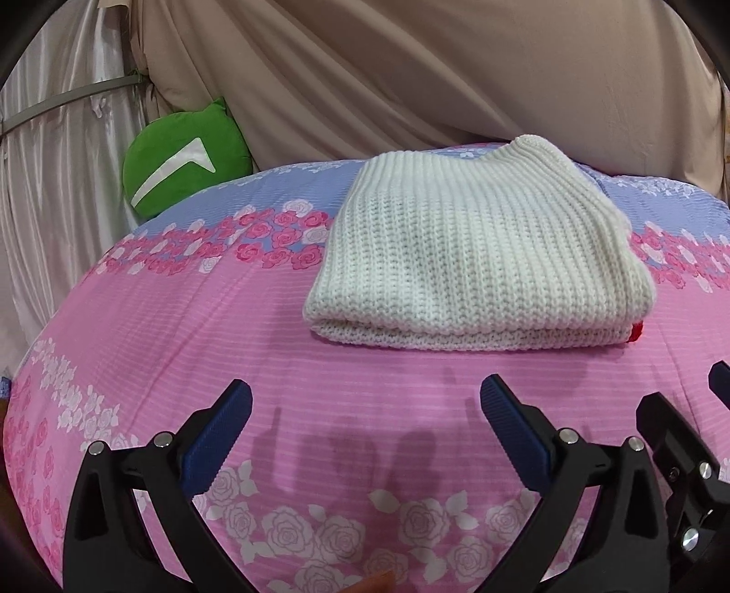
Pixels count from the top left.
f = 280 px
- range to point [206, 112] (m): 0.490
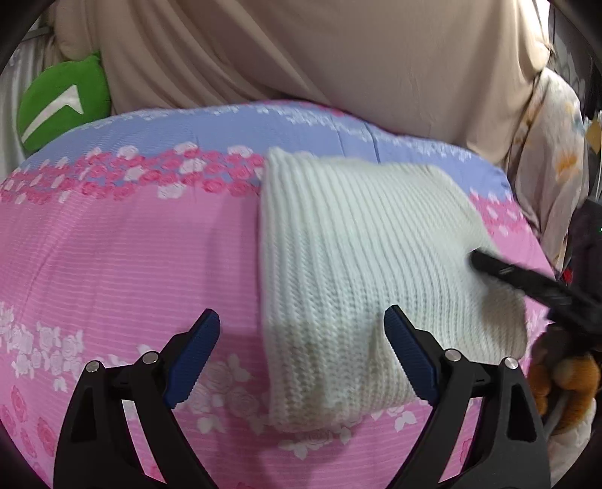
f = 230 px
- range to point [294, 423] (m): 0.098
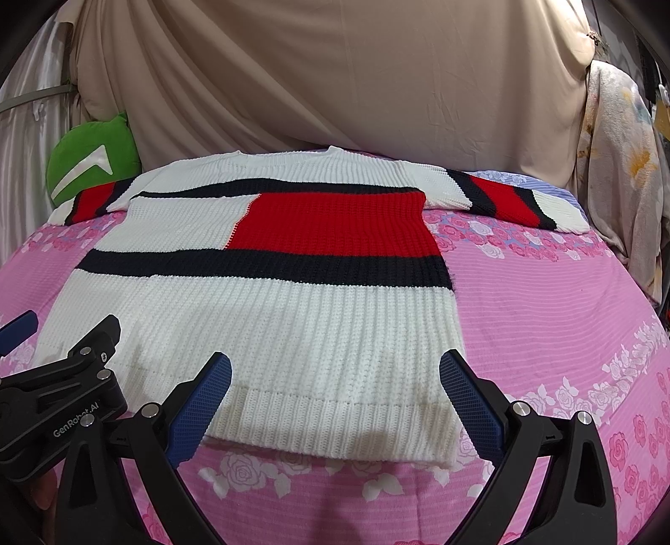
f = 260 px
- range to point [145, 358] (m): 0.156
